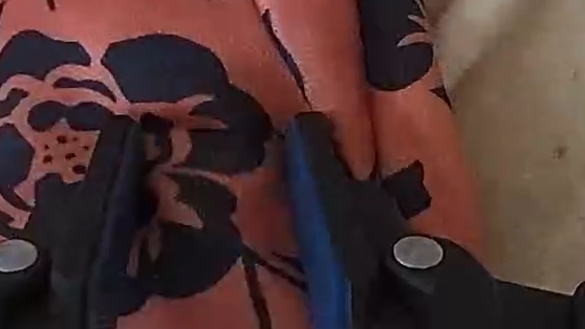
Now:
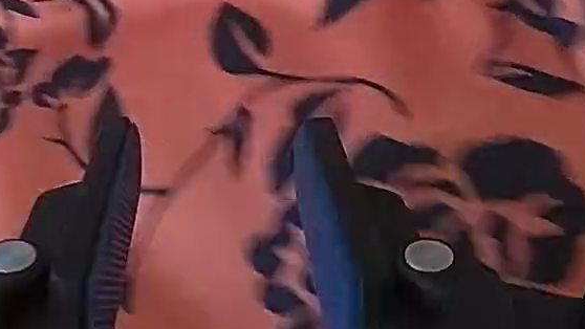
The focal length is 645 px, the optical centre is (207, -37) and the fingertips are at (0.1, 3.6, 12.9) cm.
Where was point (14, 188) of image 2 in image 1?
out of view
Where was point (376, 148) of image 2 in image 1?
[25, 43]
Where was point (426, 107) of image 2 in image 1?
[82, 5]
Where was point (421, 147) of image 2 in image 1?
[70, 43]
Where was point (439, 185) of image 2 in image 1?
[89, 85]
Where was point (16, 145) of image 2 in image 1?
out of view
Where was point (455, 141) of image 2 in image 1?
[105, 39]
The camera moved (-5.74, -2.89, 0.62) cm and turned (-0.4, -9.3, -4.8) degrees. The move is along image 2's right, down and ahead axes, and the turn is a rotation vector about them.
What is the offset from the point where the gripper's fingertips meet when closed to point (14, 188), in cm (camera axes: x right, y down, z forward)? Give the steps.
Match in image 1: out of view, so can't triangulate
Depth by eye ≈ 17.7 cm
Right of the camera ≈ -5.8 cm
Down from the camera ≈ 6.7 cm
From the fingertips = (right, down, depth) − fingertips = (-5.8, 6.7, 17.7) − (0.1, 3.6, 12.9) = (-5.9, 3.1, 4.8) cm
Between the fingers? no
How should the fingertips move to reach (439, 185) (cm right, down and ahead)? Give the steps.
Match in image 1: (89, 85)
Lens distortion: too large to triangulate
Depth by eye ≈ 12.2 cm
Right of the camera ≈ 4.8 cm
Down from the camera ≈ 4.6 cm
From the fingertips = (right, down, depth) − fingertips = (4.8, 4.6, 12.2) − (0.1, 3.6, 12.9) = (4.7, 1.0, -0.7) cm
Between the fingers? maybe
